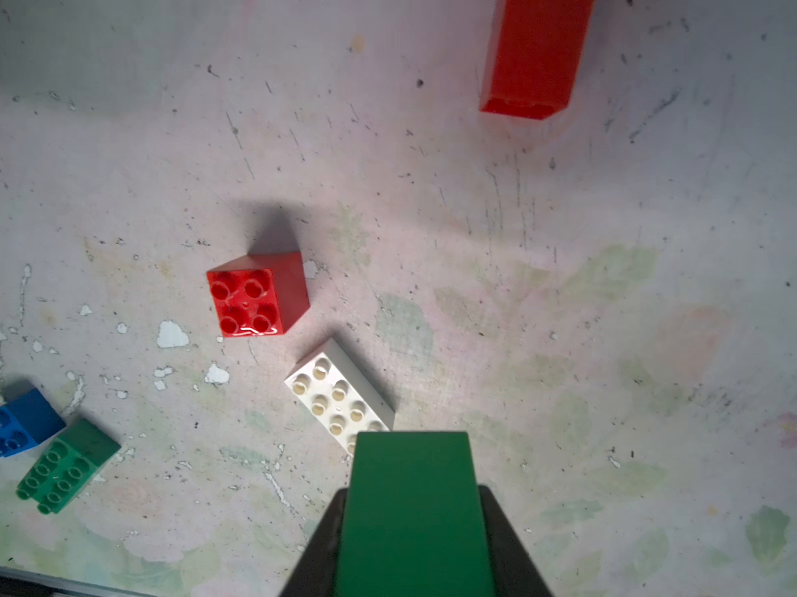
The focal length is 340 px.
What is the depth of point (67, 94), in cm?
17.4
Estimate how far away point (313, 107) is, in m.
0.169
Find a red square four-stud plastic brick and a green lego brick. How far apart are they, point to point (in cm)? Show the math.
Red square four-stud plastic brick: at (259, 287), depth ≈ 15.7 cm
Green lego brick: at (412, 527), depth ≈ 7.0 cm
Difference across the image ≈ 8.7 cm
Depth difference = 15.7 − 7.0 = 8.7 cm
Straight-line distance = √(difference across the image² + depth difference²) = √(8.7² + 8.7²) = 12.3 cm
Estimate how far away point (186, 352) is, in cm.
21.7
